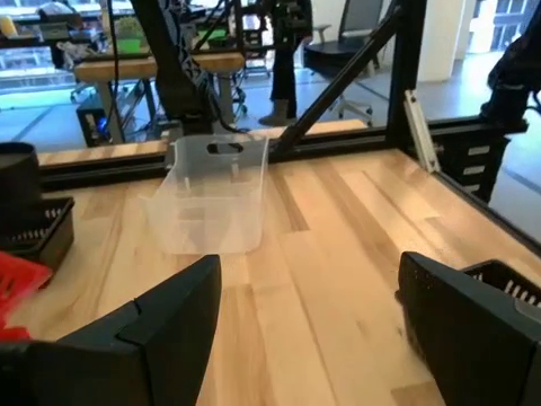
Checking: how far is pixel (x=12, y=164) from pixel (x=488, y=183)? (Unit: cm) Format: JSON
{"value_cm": 83.5}
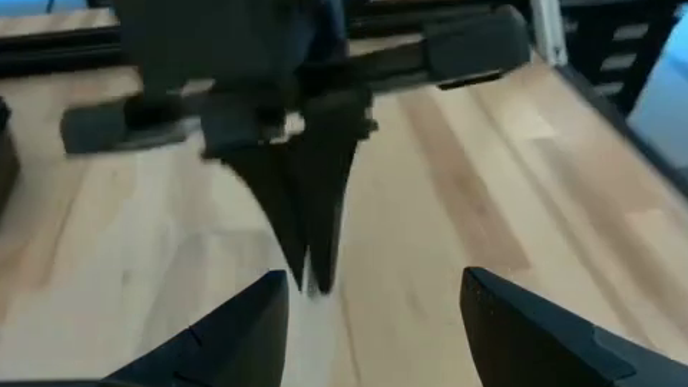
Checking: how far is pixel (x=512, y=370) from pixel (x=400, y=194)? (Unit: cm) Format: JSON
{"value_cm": 29.5}
